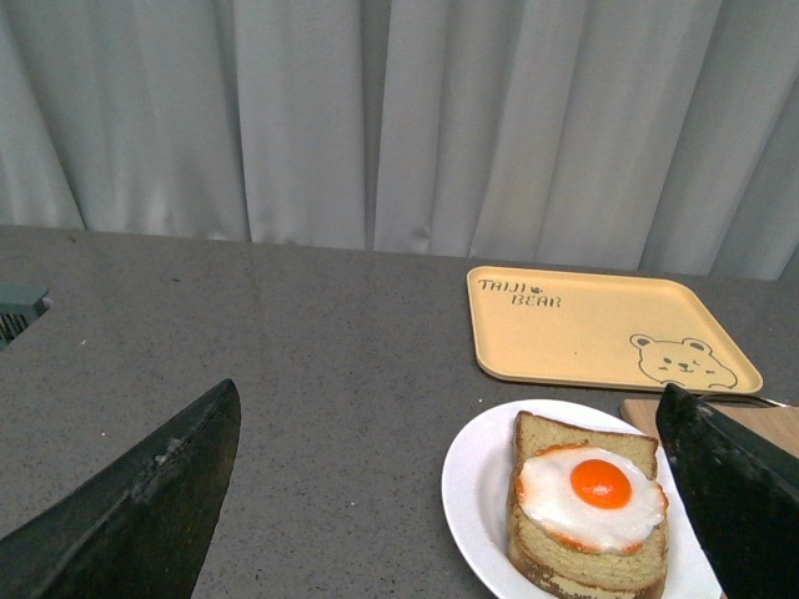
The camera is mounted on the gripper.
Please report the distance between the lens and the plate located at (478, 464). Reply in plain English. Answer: The plate located at (478, 464) sits about 39.7 cm away.
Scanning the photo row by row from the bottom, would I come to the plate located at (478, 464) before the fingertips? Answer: Yes.
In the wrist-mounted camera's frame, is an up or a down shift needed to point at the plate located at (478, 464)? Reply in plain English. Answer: In the picture, down.
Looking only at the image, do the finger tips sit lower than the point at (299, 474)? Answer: No.
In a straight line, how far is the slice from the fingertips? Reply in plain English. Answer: The slice is 26.3 cm away.
